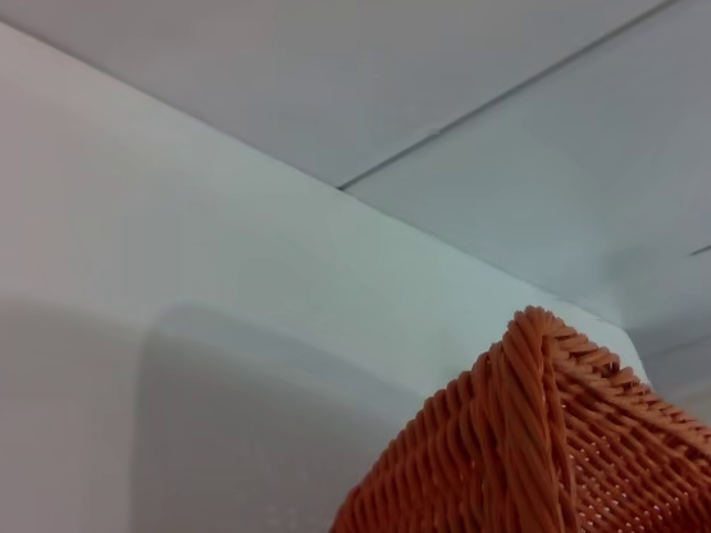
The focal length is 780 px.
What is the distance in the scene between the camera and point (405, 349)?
0.445 meters

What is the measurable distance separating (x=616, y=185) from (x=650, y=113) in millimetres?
87

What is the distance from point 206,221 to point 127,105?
0.188ft

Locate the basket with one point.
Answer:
[550,484]

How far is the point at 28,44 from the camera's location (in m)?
0.294

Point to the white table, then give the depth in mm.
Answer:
(103,292), 273 mm

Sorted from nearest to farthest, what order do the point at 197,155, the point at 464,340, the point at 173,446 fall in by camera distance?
the point at 173,446 < the point at 197,155 < the point at 464,340

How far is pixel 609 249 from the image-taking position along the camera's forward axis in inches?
25.66

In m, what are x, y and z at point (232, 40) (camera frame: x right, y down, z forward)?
(-0.051, -0.094, 0.327)

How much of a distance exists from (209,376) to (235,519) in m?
0.054

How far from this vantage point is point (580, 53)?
1.288ft

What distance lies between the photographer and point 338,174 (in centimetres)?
44.3

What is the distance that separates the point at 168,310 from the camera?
297 mm

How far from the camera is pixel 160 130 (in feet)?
1.115

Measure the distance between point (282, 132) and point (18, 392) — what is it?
20.5 cm

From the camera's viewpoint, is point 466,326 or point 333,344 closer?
point 333,344

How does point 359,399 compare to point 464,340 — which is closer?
point 359,399

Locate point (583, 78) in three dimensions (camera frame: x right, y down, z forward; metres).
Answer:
(0.119, -0.098, 0.413)

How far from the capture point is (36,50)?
0.973ft
